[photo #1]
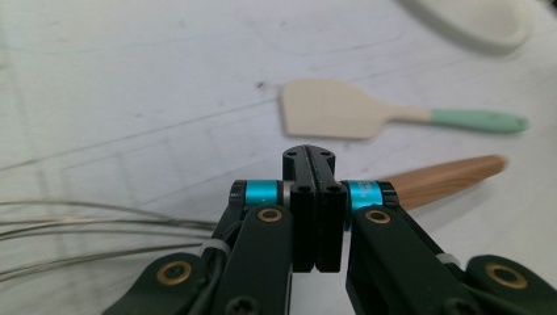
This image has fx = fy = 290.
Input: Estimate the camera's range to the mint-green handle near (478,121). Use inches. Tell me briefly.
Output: 8 inches, roughly.
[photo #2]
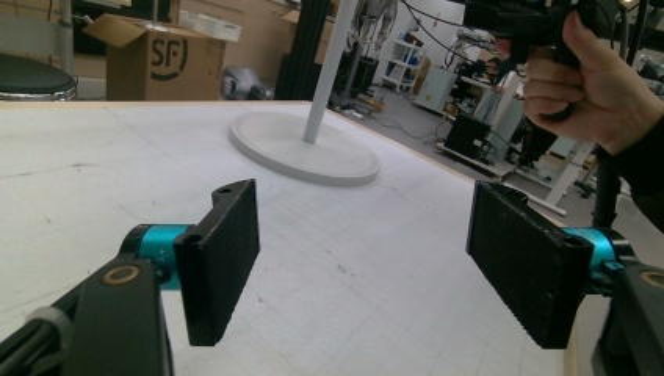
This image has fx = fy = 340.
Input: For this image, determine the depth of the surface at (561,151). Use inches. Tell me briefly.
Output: 134 inches from the camera.
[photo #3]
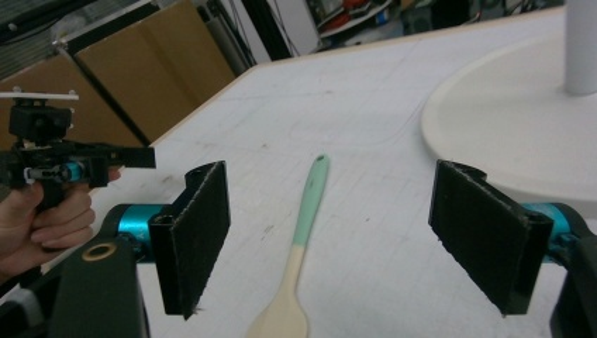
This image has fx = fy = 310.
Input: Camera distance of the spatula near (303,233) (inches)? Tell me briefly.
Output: Roughly 9 inches.
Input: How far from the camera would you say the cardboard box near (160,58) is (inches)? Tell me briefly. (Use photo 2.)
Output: 63 inches, roughly.
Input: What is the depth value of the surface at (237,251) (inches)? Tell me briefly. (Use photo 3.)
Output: Looks like 10 inches.
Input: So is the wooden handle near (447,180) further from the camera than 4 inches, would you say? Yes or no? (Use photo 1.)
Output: yes
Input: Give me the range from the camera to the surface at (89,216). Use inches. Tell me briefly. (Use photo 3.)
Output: About 14 inches from the camera.
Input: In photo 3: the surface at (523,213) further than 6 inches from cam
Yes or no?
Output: no
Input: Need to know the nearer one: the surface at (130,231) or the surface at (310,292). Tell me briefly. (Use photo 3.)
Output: The surface at (130,231), it seems.
